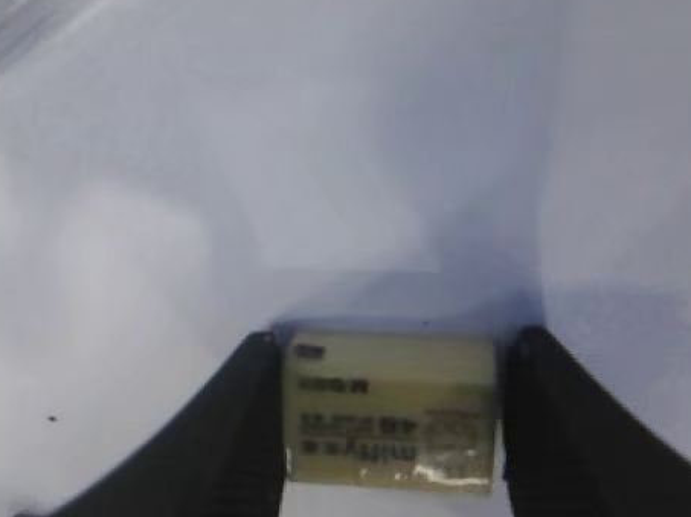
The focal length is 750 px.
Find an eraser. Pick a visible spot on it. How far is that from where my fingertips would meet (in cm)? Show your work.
Where the fingertips would meet: at (391, 352), depth ≈ 12.1 cm
Eraser: at (391, 432), depth ≈ 11.0 cm
Forward = object depth - fingertip depth = 11.0 - 12.1 = -1.1 cm
Right of the fingertips ≈ 0.0 cm
Down from the fingertips ≈ 0.9 cm
Total distance = √(forward² + right² + down²) = √((-1.1)² + 0.0² + 0.9²) = 1.4 cm
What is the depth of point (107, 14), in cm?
10.4
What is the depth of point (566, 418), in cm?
8.9
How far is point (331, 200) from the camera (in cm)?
11.1
